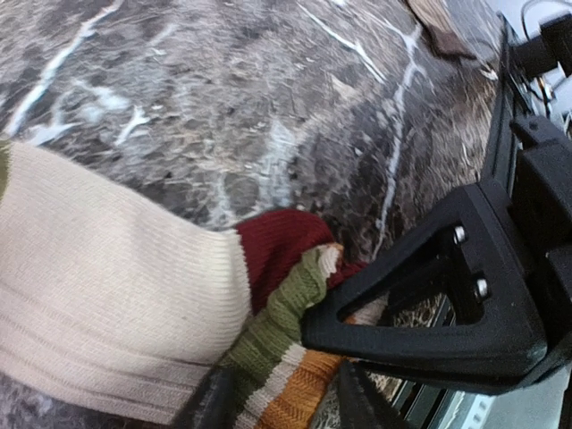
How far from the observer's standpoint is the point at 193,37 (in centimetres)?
12.2

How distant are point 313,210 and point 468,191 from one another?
0.07 meters

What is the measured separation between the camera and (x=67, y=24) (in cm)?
9.6

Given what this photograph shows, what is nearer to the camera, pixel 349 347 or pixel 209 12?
pixel 349 347

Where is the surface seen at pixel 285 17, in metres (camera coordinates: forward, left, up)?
(0.148, -0.004, 0.111)

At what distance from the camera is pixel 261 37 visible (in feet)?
0.45

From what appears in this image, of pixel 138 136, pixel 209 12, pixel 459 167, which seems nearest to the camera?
pixel 138 136

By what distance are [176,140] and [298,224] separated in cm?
5.8

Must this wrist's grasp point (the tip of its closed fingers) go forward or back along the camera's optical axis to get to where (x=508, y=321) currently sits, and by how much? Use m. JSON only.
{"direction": "back", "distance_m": 0.033}

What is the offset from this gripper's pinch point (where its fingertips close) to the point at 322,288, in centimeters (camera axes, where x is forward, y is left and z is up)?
(1.3, -1.3, 2.8)

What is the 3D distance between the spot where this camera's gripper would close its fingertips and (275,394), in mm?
8

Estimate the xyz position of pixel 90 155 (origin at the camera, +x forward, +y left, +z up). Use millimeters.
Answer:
(97, 69, 22)

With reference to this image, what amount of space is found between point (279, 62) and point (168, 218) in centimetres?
9.6

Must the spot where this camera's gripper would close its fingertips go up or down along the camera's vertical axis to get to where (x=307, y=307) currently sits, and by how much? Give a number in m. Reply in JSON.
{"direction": "up", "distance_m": 0.021}

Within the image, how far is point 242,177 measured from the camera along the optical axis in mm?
122

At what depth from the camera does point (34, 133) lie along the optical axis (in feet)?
0.29

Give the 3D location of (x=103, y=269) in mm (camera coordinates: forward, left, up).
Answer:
(80, 52, -16)

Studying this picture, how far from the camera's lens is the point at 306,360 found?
95 millimetres

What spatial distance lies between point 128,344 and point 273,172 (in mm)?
86

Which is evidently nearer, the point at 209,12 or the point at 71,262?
the point at 71,262

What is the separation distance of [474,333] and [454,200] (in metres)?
0.05

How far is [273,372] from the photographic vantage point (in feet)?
0.31

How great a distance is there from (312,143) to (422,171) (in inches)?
3.12

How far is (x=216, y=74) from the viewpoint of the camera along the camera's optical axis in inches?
4.88

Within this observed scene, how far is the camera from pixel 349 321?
4.30 inches

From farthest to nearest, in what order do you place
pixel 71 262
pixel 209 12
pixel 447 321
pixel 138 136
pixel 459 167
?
pixel 459 167 → pixel 447 321 → pixel 209 12 → pixel 138 136 → pixel 71 262

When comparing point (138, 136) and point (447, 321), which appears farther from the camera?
point (447, 321)
